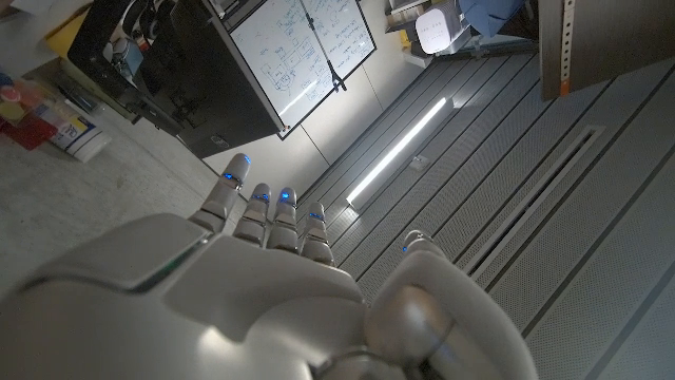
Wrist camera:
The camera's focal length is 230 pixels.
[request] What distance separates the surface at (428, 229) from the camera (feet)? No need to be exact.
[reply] 5ft
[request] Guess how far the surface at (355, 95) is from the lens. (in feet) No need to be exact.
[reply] 8ft
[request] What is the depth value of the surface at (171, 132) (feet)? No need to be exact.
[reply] 2ft
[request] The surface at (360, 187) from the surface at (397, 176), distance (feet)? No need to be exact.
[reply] 1ft
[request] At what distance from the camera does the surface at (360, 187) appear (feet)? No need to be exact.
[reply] 6ft
